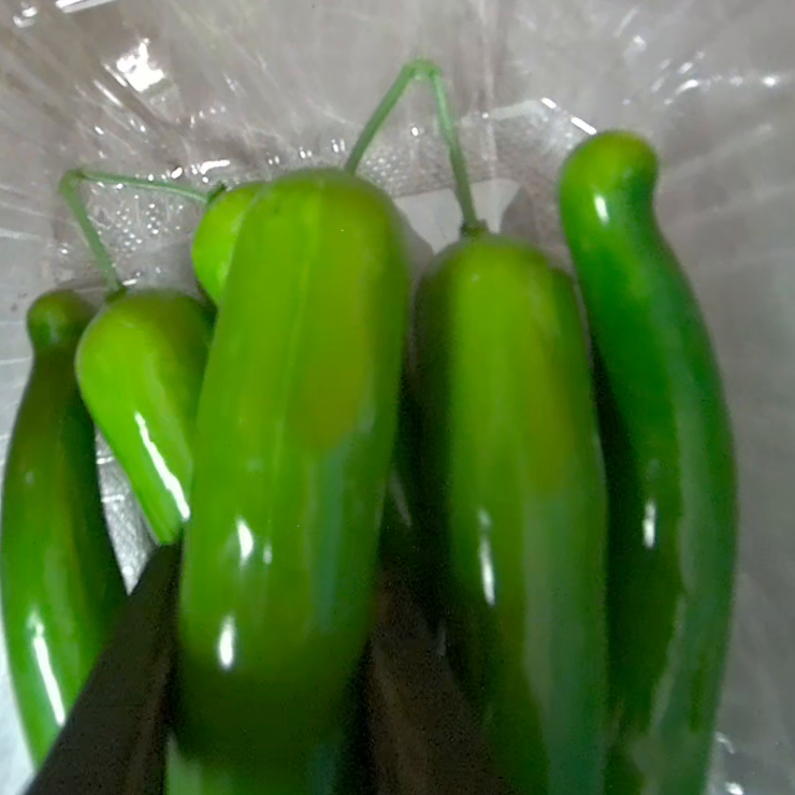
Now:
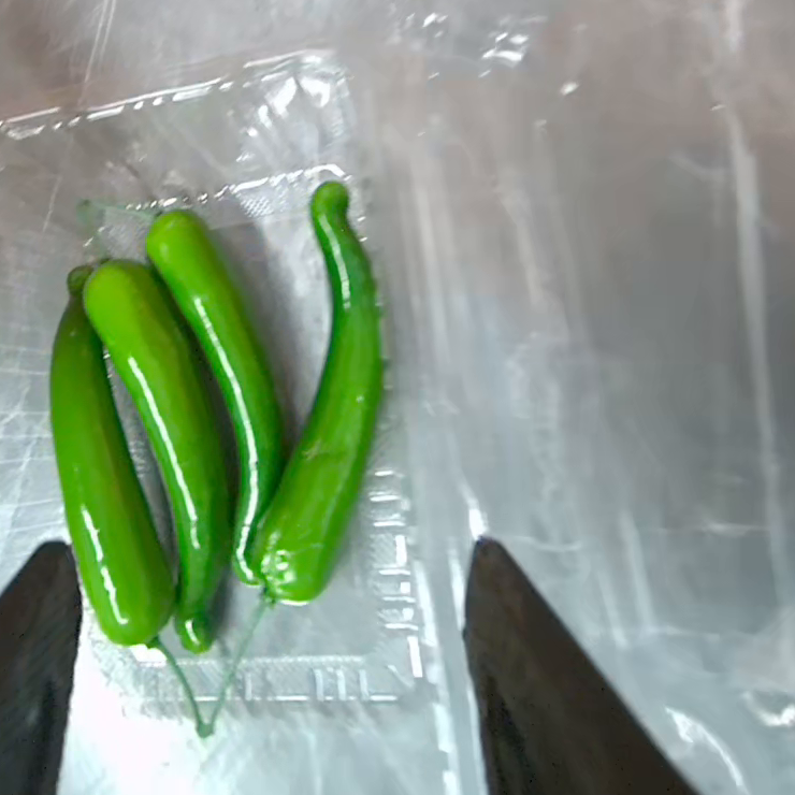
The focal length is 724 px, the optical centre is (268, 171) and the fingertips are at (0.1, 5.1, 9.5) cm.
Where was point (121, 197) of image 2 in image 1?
[116, 159]
